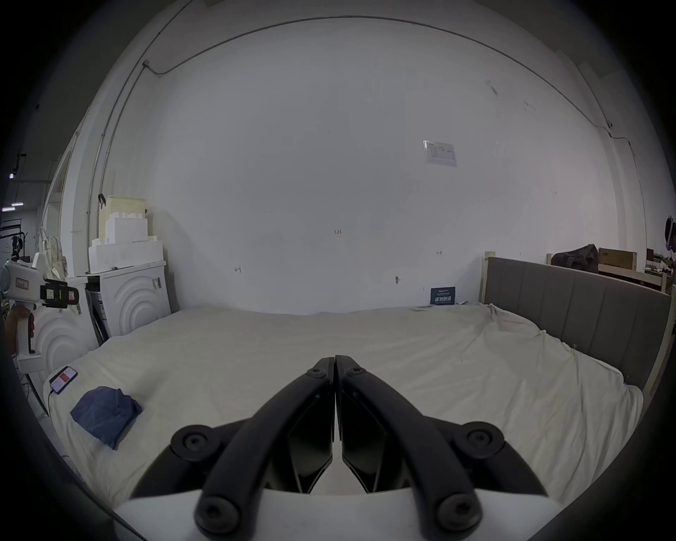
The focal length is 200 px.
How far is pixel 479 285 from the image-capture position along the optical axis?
3.720ft

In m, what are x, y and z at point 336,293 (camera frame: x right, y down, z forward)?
(-0.012, 0.132, 1.169)

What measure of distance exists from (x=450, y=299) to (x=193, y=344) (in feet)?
4.688

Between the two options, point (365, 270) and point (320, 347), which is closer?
point (320, 347)

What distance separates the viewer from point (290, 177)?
1.082 metres

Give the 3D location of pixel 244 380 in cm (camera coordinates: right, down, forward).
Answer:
(-28.1, 32.9, 50.0)

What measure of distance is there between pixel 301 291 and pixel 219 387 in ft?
2.513

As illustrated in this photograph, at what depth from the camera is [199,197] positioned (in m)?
1.110

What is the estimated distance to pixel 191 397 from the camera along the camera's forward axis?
15.04 inches

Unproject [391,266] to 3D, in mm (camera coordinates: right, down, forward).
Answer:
(309, -29, 1139)

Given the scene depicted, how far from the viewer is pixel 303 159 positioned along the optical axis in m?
1.063

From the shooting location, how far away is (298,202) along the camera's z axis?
43.41 inches

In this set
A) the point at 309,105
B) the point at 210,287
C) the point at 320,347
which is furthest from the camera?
the point at 210,287

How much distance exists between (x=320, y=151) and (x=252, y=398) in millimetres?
1225

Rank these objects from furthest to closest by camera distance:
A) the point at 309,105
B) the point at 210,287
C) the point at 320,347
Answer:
the point at 210,287, the point at 309,105, the point at 320,347

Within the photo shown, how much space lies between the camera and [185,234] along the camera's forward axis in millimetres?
1152

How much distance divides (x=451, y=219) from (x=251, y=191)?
1.244 m

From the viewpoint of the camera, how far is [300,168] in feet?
3.518

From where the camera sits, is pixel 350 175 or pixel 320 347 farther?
pixel 350 175

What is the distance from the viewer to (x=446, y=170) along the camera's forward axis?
3.419 feet

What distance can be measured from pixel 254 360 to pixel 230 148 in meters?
1.289

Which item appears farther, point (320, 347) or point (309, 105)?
point (309, 105)
